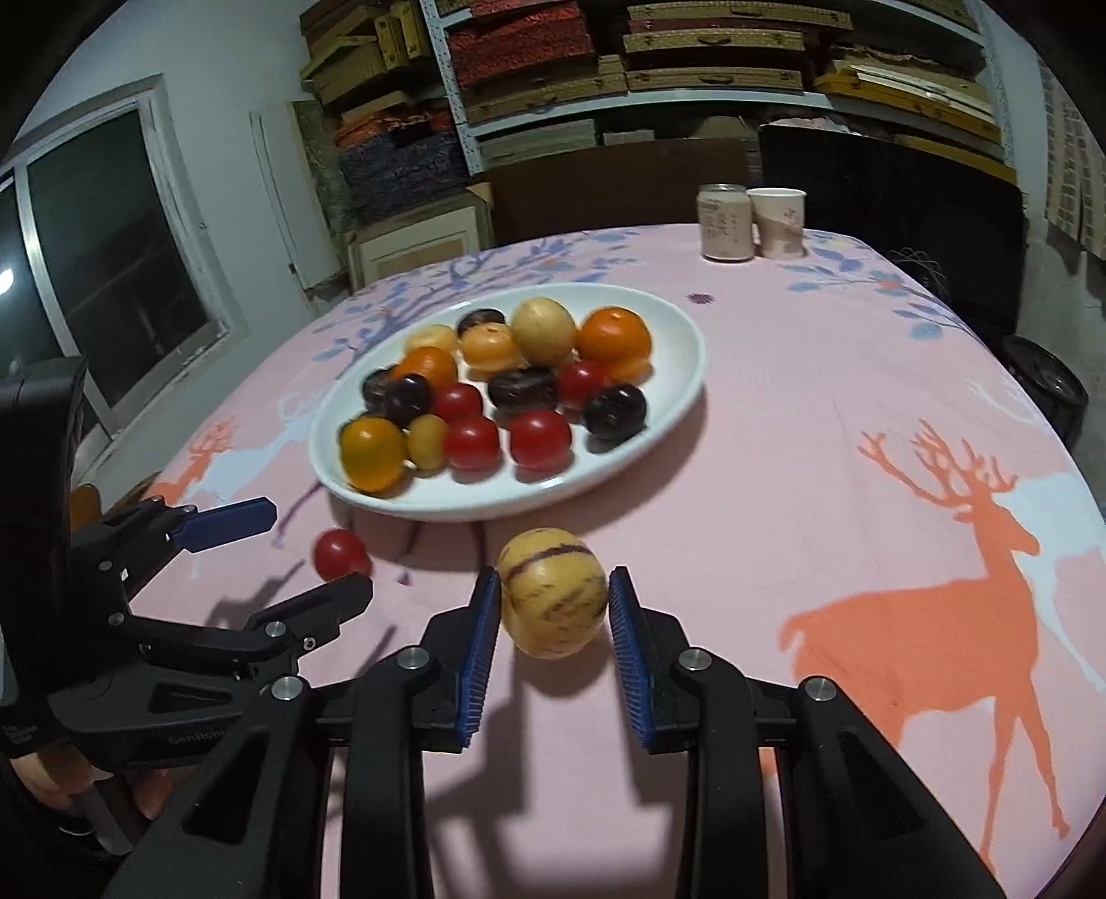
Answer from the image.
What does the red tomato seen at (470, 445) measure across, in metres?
0.028m

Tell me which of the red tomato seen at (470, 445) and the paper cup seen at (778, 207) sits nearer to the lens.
the red tomato

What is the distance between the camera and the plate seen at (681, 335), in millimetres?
248mm

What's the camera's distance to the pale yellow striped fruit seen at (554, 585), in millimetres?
113mm

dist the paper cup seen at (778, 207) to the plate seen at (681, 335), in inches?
11.3in

